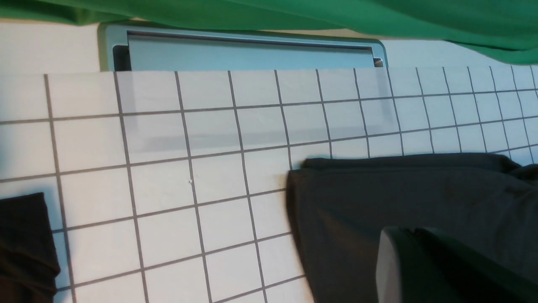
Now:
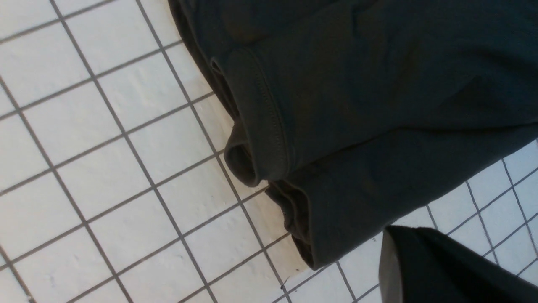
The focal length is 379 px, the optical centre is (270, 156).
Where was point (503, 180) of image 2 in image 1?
out of view
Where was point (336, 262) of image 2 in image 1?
out of view
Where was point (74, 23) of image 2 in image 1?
out of view
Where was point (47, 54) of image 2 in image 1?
out of view
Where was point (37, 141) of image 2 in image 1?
out of view
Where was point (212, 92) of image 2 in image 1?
out of view
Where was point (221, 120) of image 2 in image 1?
out of view
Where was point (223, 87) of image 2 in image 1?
out of view
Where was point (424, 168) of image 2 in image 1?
out of view
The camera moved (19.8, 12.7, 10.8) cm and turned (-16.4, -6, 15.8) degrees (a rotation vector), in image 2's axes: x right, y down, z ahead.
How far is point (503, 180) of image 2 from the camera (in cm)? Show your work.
Same point in image 1: out of view, so can't triangulate
Estimated depth ≈ 35.7 cm
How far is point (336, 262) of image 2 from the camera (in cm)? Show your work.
Same point in image 1: out of view, so can't triangulate
Estimated depth ≈ 30.2 cm
